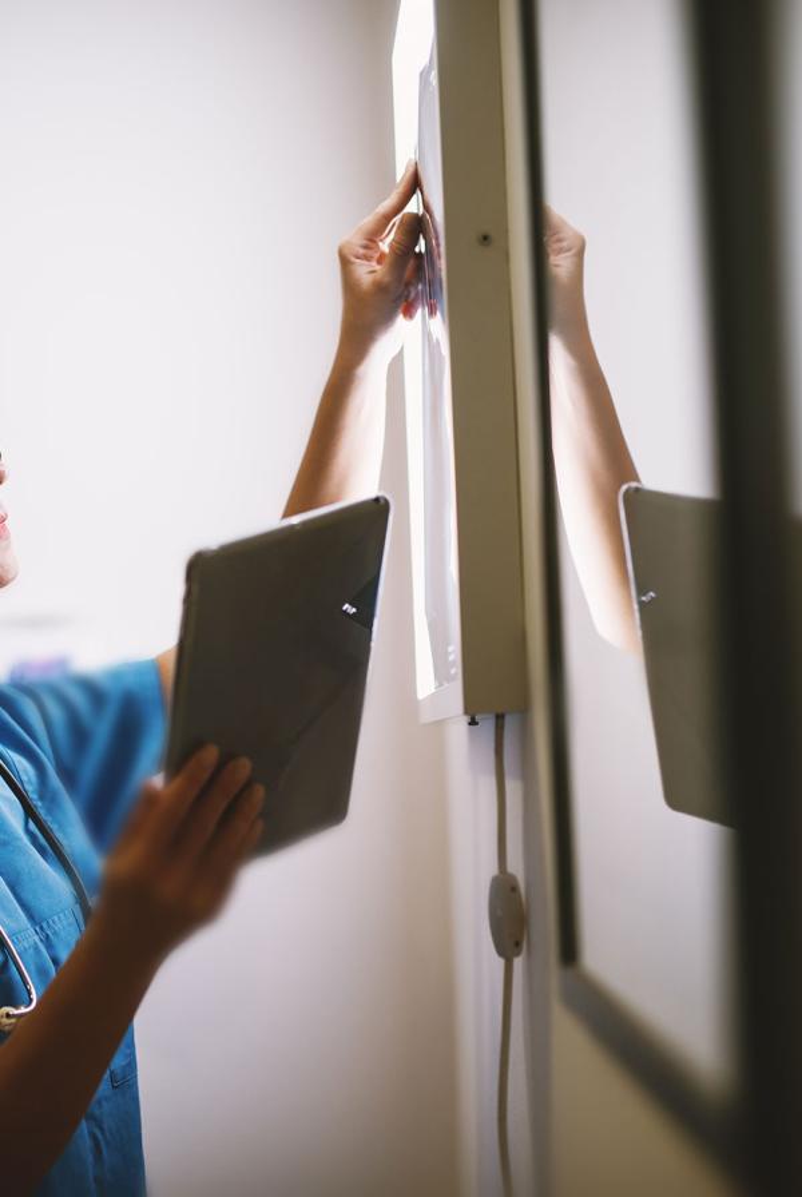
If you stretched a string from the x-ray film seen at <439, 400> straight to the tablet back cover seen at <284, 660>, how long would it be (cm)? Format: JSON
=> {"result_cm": 32.2}
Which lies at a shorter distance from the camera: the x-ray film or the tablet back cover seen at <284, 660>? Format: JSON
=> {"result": "tablet back cover"}
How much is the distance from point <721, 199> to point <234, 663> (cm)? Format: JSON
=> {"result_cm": 38.7}
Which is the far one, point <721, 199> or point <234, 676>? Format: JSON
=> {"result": "point <234, 676>"}
